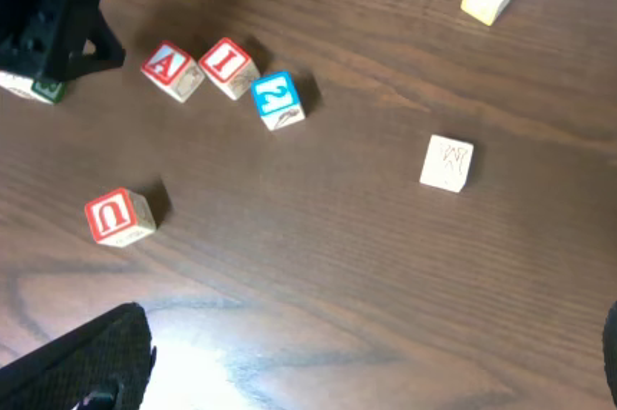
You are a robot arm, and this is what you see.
Suppose the red-printed block at <118, 212> and the pale block at <446, 168> swapped positions. From the camera's view, which side of the pale block at <446, 168> would the red-printed block at <118, 212> sit on, right or left?
Answer:
right
To push the red-printed block at <118, 212> away from the pale block at <446, 168>, which side of the red-printed block at <118, 212> does my hand go on, left or right, from the camera's view?
Answer:
right
